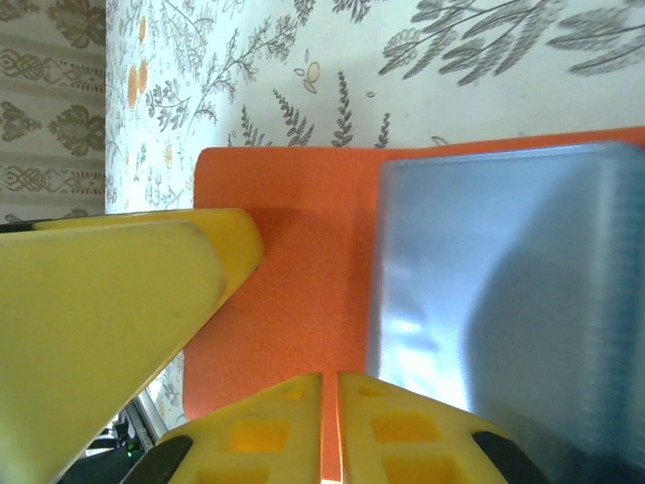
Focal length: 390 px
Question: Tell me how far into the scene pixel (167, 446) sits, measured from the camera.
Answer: 6.1 centimetres

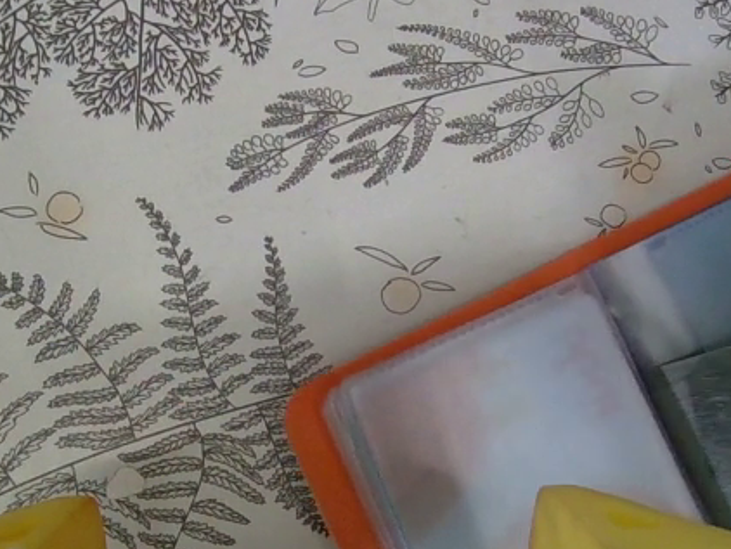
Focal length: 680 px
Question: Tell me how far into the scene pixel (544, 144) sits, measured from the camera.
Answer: 15.7 centimetres

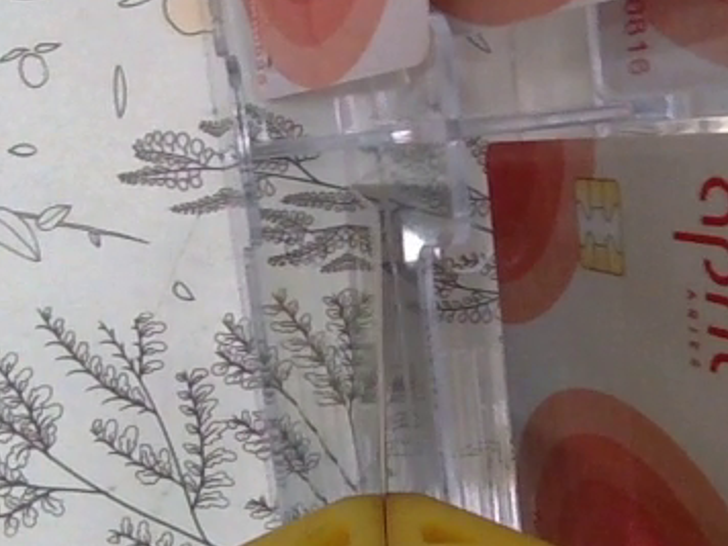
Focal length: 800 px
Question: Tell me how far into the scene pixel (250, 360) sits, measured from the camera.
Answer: 14.5 centimetres

